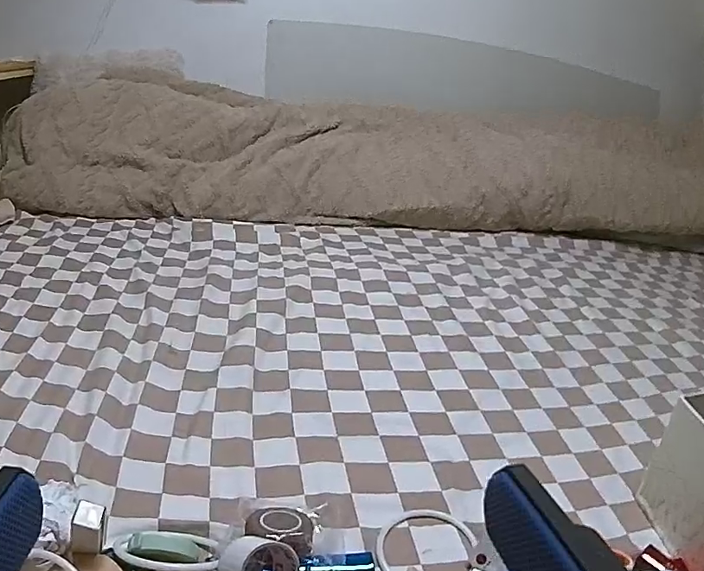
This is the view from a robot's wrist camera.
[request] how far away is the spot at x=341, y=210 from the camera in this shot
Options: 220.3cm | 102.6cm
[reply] 102.6cm
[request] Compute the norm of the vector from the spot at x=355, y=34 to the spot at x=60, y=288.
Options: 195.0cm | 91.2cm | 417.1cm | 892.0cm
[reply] 91.2cm
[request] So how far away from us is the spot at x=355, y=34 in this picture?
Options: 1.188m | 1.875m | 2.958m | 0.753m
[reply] 1.188m
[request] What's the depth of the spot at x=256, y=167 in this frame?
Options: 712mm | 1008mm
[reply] 1008mm
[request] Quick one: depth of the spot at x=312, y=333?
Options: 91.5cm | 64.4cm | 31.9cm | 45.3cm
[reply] 64.4cm
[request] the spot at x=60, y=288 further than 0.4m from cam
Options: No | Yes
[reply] Yes
